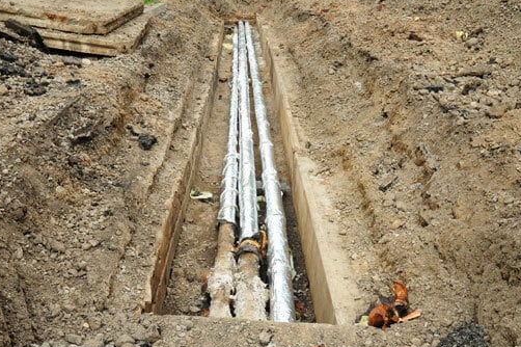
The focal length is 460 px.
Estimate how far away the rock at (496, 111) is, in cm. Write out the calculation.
Edges: (485, 114), (508, 107)
Physical size ≈ 35.6 cm
Size in the image = sqrt((508 - 485)^2 + (114 - 107)^2) = 24 px
Depth = focal length * physical size / size in the image = 460 * 35.6 / 24 = 682.3 cm
